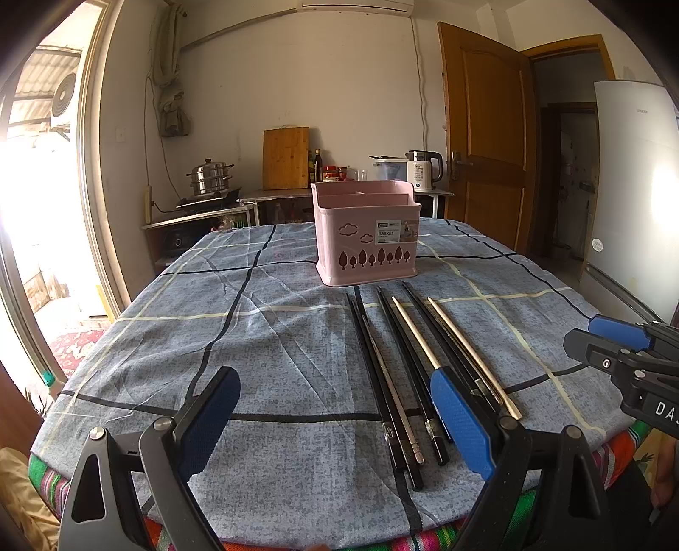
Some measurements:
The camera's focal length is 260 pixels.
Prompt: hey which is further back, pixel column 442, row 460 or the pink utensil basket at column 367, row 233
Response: the pink utensil basket at column 367, row 233

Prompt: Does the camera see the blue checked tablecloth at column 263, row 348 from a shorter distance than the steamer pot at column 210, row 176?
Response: yes

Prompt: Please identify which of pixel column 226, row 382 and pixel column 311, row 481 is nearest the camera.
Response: pixel column 226, row 382

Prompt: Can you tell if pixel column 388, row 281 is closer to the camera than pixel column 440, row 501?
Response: no

